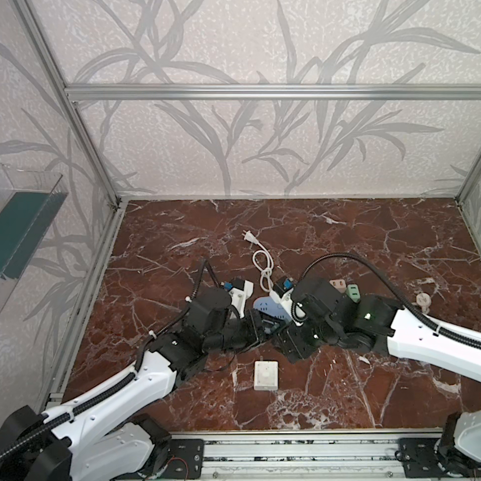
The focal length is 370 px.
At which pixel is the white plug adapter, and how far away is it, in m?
(266, 372), 0.839 m
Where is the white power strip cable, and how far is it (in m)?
(263, 259), 1.078 m
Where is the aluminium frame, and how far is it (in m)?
(73, 94), 0.955 m
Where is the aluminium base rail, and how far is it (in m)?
(228, 460), 0.766 m
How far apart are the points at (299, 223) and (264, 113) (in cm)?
35.5
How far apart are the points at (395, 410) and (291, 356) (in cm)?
32.6
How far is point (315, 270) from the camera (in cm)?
106.2
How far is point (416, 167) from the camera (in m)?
1.202
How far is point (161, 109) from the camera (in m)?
1.027
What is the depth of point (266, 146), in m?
1.133
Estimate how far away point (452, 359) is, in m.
0.482
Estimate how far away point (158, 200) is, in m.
1.243
